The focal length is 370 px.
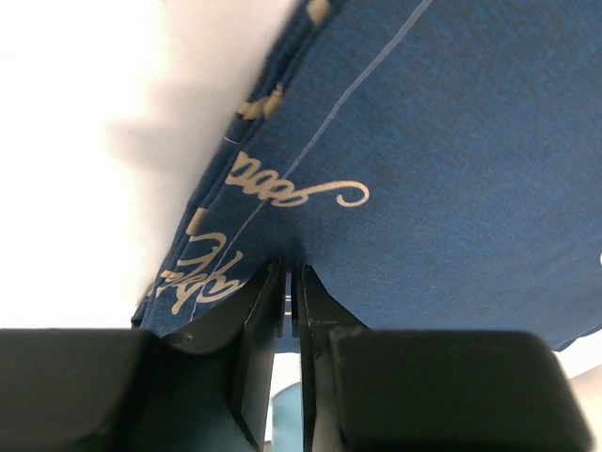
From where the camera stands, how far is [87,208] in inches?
4.10

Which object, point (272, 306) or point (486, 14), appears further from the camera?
point (272, 306)

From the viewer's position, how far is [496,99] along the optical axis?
0.11m

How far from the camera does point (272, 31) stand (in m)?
0.08

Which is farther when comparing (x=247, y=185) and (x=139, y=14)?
(x=247, y=185)

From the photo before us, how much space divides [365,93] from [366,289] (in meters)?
0.10

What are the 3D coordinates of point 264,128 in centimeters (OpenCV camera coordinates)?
(-1.0, -2.7, 9.8)

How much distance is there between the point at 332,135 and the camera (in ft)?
0.35

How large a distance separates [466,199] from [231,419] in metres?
0.12

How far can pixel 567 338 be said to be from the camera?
13.42 inches

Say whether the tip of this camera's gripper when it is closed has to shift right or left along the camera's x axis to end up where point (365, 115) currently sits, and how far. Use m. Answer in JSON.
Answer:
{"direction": "right", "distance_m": 0.024}

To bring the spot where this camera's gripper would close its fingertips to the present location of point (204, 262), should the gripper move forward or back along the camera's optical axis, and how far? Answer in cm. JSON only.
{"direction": "back", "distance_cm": 2.0}

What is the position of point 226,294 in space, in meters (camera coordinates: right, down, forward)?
(-0.030, 0.026, 0.149)

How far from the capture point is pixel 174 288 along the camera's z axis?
0.444 ft

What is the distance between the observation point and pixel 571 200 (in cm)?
17.1

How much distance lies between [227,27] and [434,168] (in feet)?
0.27

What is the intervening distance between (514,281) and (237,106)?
0.21 metres

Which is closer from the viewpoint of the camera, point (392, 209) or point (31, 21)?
point (31, 21)

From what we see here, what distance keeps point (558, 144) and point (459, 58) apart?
69 mm

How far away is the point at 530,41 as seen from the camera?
101mm

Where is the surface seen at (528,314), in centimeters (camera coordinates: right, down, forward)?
(17.4, 6.5, 28.0)

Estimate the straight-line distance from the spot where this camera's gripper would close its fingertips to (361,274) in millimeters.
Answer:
38

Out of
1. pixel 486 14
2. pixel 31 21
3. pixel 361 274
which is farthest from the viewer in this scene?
pixel 361 274

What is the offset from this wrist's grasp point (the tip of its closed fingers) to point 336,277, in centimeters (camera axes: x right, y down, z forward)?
(2.2, 0.4, 1.4)

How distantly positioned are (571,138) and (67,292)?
191 millimetres

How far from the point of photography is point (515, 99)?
115mm

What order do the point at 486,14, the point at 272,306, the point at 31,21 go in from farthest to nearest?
the point at 272,306 → the point at 486,14 → the point at 31,21
